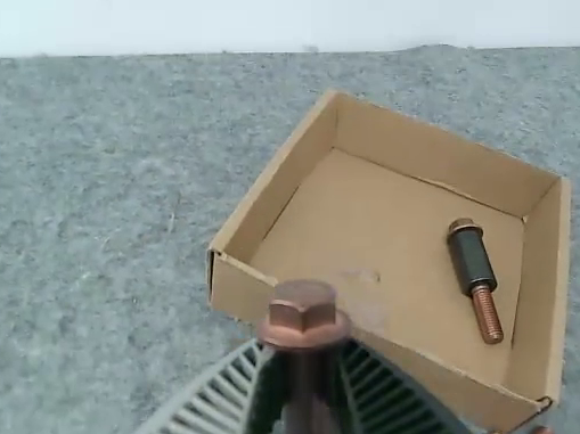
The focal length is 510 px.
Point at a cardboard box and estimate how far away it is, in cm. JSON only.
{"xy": [353, 205], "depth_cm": 31.3}
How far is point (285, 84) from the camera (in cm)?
38.6
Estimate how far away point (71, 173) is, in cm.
29.8
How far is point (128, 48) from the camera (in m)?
0.384
